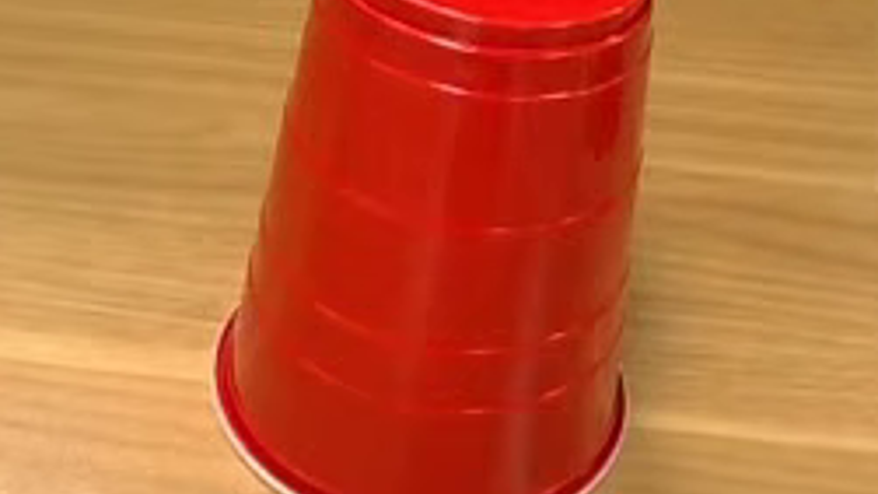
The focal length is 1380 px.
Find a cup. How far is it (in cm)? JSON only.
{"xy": [421, 341], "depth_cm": 25.9}
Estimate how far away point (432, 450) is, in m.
0.269
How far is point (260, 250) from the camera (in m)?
0.284
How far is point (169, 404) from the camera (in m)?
0.299
